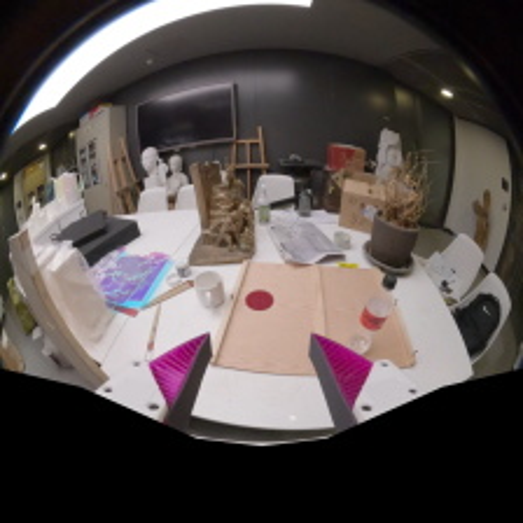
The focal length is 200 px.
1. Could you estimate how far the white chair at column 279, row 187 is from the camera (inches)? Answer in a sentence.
The white chair at column 279, row 187 has a depth from the camera of 77.4 inches.
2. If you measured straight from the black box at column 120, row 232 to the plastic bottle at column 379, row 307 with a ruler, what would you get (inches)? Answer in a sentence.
The plastic bottle at column 379, row 307 lies at a distance from the black box at column 120, row 232 of about 47.3 inches.
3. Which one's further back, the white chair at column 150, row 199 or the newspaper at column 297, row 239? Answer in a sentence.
Comparing how far the white chair at column 150, row 199 and the newspaper at column 297, row 239 are from the camera, the farther is the white chair.
